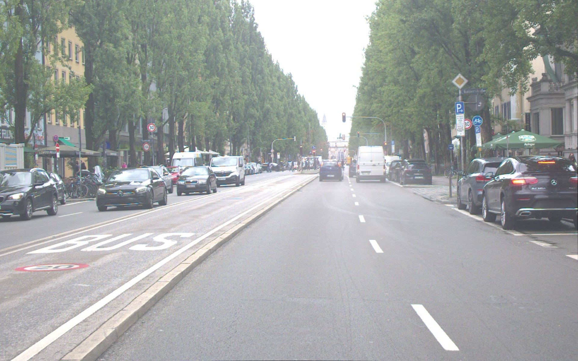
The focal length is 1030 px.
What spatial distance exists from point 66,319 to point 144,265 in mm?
4868

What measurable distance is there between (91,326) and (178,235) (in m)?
11.0

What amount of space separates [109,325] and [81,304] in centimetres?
141

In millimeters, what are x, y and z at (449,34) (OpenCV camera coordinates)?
(10014, -8722, 63474)

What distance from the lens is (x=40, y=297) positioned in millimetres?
10955

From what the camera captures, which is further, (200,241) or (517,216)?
(517,216)

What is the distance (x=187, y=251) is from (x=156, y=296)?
524 centimetres

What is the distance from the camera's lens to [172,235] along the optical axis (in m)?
19.8

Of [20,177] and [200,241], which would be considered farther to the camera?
[20,177]

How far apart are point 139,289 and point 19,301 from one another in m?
1.40

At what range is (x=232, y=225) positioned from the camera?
22.8m

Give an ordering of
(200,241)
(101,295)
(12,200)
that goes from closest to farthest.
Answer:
1. (101,295)
2. (200,241)
3. (12,200)

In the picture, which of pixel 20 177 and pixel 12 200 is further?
pixel 20 177

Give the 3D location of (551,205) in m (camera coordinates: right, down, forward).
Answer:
(5.49, 0.59, 21.38)

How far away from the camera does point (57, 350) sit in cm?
785

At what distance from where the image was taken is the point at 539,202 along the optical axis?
71.0 ft

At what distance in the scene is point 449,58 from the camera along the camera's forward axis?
2767 inches

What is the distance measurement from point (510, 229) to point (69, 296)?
1371 centimetres

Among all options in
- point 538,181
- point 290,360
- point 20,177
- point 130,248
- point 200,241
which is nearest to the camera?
point 290,360

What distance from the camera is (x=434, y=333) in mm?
9185

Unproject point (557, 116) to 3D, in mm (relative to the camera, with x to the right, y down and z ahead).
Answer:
(18331, -4084, 70073)

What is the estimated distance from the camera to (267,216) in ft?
90.2

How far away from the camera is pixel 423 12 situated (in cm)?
6390
